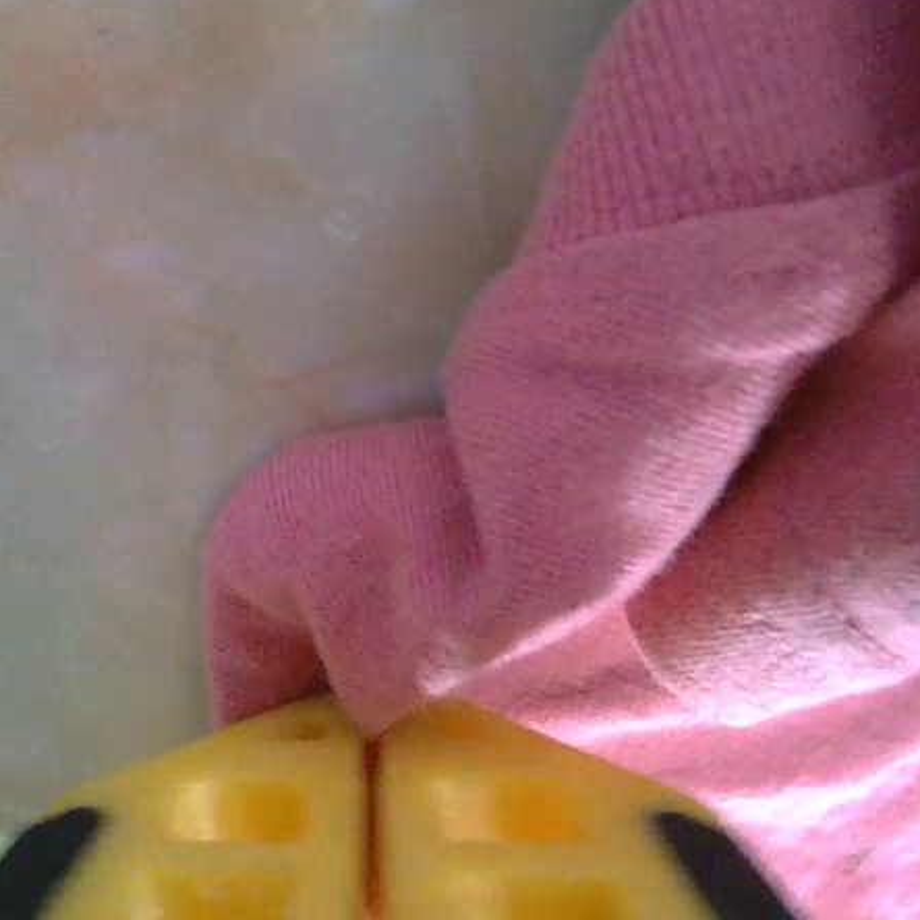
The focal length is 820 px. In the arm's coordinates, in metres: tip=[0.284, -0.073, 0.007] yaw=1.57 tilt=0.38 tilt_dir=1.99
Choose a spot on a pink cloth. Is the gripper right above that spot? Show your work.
Pink cloth: at (363, 608)
Where the gripper would land: (371, 676)
Error right in the image: about -0.006 m
Error up in the image: about 0.019 m
Image right, in the arm's axes = (cos(yaw), sin(yaw)) = (cos(1.57), sin(1.57)) = (0.001, 1.000)
Image up, in the arm's axes = (-sin(yaw), cos(yaw)) = (-1.000, 0.001)
Move = error right * image right + error up * image up = -0.006 * (0.001, 1.000) + 0.019 * (-1.000, 0.001) = (-0.019, -0.006) m
Target = tip + move = (0.284, -0.073) + (-0.019, -0.006) = (0.265, -0.079) m
Length of the move = sqrt((-0.019)^2 + (-0.006)^2) = 0.01992 m
Lined up (within 0.02 m)? 0.01992 < 0.02, so yes
